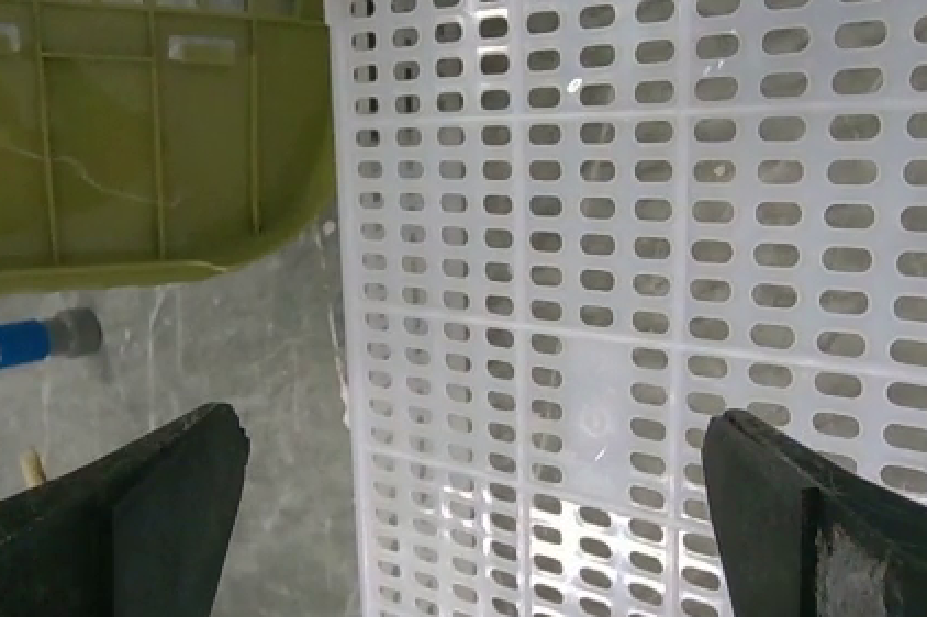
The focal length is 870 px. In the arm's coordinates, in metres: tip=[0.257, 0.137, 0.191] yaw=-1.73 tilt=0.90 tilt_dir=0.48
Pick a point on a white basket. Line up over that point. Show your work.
White basket: at (789, 121)
Going straight down, the gripper lands at: (690, 335)
Error right in the image: about 0.021 m
Error up in the image: about 0.052 m
Image right, in the arm's axes = (cos(yaw), sin(yaw)) = (cos(-1.73), sin(-1.73)) = (-0.159, -0.987)
Image up, in the arm's axes = (-sin(yaw), cos(yaw)) = (0.987, -0.159)
Move = error right * image right + error up * image up = 0.021 * (-0.159, -0.987) + 0.052 * (0.987, -0.159) = (0.048, -0.029) m
Target = tip + move = (0.257, 0.137) + (0.048, -0.029) = (0.305, 0.108) m
Length of the move = sqrt(0.048^2 + (-0.029)^2) = 0.056 m
Lined up before moving (within 0.02 m)? 0.056 >= 0.02, so no
